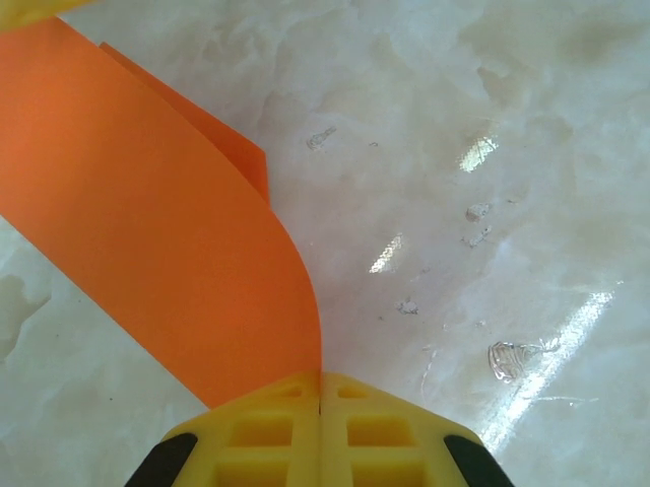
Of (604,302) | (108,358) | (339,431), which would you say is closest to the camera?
(339,431)

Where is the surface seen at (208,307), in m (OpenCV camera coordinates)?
(-0.043, 0.024, 0.155)

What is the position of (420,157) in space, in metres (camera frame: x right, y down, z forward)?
(0.042, -0.037, 0.164)

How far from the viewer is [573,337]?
0.15 m

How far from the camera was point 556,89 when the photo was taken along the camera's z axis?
0.528 ft

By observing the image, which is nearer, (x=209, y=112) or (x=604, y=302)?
(x=604, y=302)

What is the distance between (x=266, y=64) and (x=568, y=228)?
0.14 metres

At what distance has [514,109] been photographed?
16.2 cm

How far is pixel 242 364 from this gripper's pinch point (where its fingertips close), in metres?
0.07

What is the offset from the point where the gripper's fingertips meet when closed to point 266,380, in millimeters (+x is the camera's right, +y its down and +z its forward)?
(-20, 17, 58)

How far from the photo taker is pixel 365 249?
0.532 ft

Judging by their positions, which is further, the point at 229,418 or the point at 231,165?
the point at 231,165

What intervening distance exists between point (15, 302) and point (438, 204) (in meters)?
0.19

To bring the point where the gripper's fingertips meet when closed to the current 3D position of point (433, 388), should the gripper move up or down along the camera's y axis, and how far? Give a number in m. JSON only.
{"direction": "down", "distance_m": 0.020}

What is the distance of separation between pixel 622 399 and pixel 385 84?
15.1 cm

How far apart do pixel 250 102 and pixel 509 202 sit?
117 millimetres

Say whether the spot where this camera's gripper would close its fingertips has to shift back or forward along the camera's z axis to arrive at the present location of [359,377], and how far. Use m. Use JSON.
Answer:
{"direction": "forward", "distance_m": 0.062}

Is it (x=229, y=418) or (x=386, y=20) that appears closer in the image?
(x=229, y=418)

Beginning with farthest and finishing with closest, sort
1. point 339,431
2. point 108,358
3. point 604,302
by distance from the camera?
point 108,358 > point 604,302 > point 339,431

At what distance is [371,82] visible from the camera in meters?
0.17

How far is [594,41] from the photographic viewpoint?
0.16 meters

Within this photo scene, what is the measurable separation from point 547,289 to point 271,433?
0.13m

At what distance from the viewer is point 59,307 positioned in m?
0.17

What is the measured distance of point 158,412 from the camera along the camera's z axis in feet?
0.54

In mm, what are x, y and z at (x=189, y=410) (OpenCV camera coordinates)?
(-53, 67, 163)

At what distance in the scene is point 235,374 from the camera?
6.06 inches

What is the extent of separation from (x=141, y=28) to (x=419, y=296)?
0.18m
